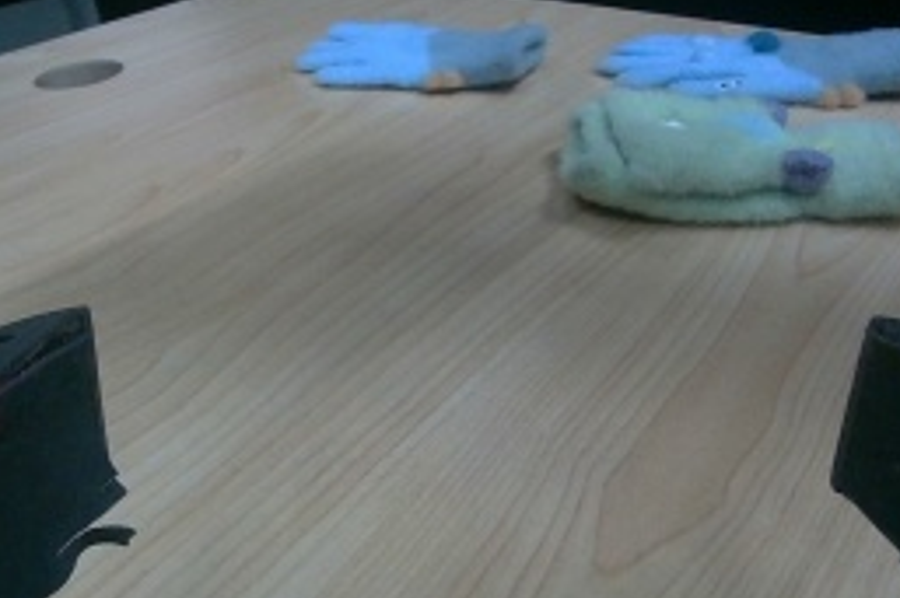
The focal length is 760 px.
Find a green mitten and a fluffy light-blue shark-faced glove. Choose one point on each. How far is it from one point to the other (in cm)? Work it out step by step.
Green mitten: pixel (674, 155), depth ~ 24.6 cm
Fluffy light-blue shark-faced glove: pixel (390, 54), depth ~ 39.5 cm
Difference across the image ~ 12.6 cm
Depth difference = 39.5 - 24.6 = 14.9 cm
Total distance = sqrt(difference across the image**2 + depth difference**2) = sqrt(12.6**2 + 14.9**2) = 19.5 cm
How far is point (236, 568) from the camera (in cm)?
15.4
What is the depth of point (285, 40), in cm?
46.0
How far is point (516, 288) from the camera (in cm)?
23.0
